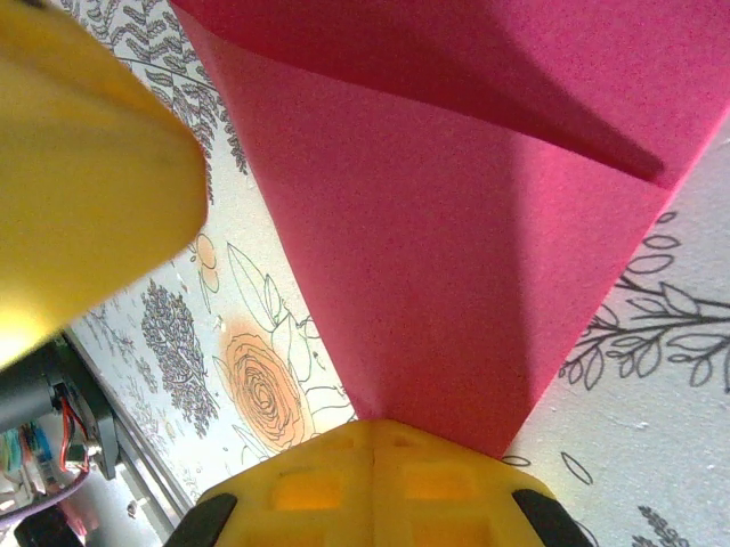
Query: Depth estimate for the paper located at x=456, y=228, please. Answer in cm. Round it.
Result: 6 cm
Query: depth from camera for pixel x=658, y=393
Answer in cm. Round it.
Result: 5 cm
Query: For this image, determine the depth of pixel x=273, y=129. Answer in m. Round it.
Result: 0.09 m
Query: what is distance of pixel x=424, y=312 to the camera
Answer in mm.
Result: 73 mm
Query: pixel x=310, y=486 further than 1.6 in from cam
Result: Yes
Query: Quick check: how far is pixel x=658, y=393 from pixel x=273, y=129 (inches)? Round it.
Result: 3 in
